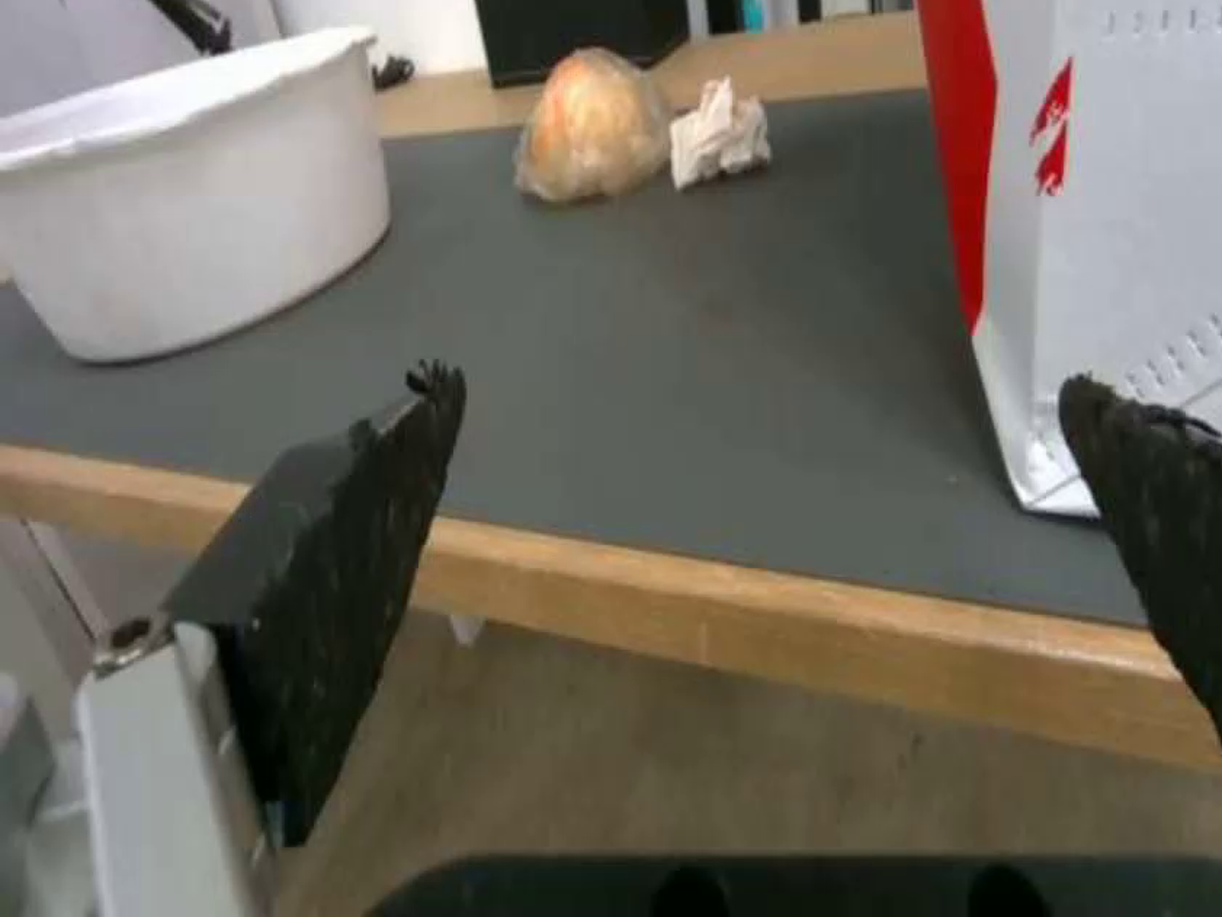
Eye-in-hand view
the tissue at (x=718, y=132)_width (inches): 2.3
the tissue at (x=718, y=132) depth estimate (inches): 16.4
the ball at (x=592, y=124) observed depth (inches): 16.8
